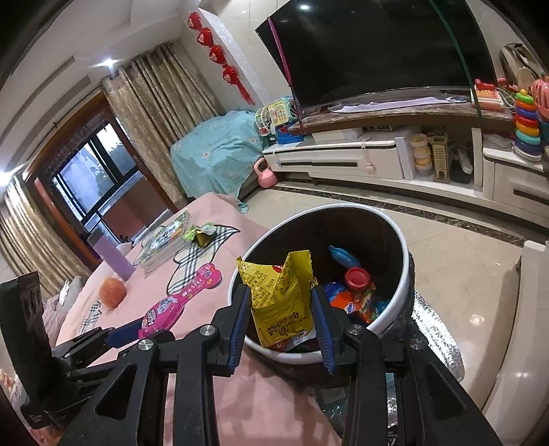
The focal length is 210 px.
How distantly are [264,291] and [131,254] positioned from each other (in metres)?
0.86

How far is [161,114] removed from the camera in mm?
1903

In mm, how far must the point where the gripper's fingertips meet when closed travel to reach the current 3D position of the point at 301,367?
75

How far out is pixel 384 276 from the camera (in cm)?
25.0

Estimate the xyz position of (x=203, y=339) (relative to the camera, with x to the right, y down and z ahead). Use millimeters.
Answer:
(-29, 40, 71)

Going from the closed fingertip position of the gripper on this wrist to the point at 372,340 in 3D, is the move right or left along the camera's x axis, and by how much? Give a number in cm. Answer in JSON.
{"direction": "right", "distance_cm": 3.5}

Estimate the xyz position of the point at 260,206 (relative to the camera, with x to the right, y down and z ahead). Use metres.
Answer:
(-0.142, -0.230, 1.640)

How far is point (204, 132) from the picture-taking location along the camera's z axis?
73.22 inches

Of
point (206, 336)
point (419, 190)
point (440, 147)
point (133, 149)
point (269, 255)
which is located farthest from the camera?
point (133, 149)

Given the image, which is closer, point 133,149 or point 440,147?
point 440,147

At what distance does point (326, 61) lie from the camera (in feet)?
2.74

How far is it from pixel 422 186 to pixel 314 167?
27.60 inches

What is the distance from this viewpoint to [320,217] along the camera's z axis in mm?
287

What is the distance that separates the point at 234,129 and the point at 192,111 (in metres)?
1.05

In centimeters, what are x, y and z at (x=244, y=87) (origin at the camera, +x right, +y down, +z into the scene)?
(-31.7, -135.7, 156.5)

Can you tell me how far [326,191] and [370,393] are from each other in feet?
4.49

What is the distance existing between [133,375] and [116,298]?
1.916 ft

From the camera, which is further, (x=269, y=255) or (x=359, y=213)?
(x=269, y=255)

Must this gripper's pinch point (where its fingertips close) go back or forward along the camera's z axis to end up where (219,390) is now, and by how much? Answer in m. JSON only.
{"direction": "forward", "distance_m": 0.042}

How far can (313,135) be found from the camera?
117.2 cm

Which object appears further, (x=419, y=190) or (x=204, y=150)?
(x=204, y=150)

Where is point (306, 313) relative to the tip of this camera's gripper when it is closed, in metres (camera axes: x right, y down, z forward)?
(0.018, 0.016, 0.008)

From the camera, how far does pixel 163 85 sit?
177.1 centimetres

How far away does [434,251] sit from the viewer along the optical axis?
652mm

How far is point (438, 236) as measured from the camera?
680 mm

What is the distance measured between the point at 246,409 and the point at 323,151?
1217mm

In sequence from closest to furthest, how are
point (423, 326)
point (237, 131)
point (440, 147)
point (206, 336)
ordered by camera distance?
1. point (206, 336)
2. point (423, 326)
3. point (440, 147)
4. point (237, 131)
